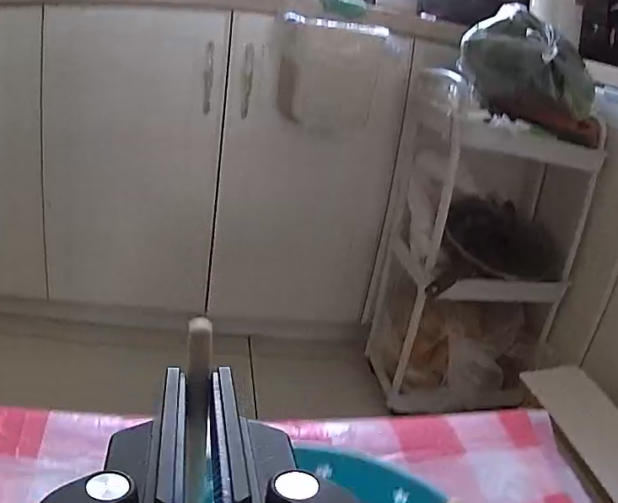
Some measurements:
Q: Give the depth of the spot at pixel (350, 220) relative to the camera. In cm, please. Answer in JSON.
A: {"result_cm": 113.9}
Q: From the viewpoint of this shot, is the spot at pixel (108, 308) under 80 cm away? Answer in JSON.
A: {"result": false}
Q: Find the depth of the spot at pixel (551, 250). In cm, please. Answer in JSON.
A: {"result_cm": 105.7}
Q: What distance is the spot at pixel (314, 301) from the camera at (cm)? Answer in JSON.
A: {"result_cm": 122.1}
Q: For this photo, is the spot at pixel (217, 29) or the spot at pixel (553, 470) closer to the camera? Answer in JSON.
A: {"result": "spot at pixel (553, 470)"}
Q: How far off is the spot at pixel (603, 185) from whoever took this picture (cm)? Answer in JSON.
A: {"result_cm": 92.8}
